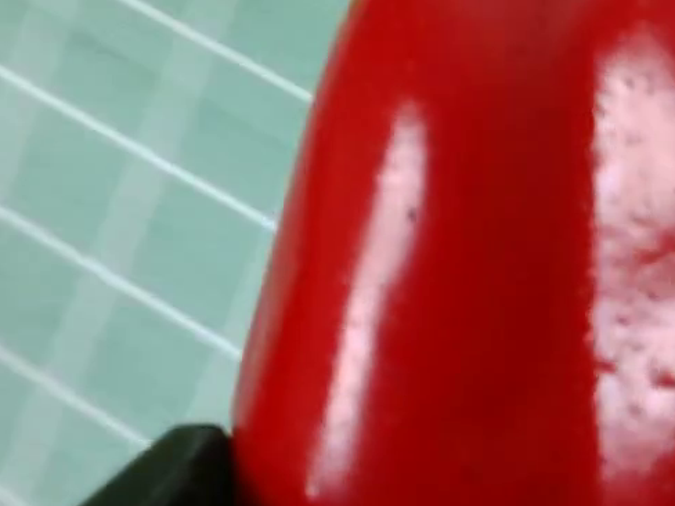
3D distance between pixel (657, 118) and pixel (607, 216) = 0.8 centimetres
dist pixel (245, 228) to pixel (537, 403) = 33.4 centimetres
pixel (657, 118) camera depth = 9.0 centimetres
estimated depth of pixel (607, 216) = 9.2 centimetres
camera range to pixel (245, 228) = 42.4 centimetres
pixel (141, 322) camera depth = 44.3 centimetres
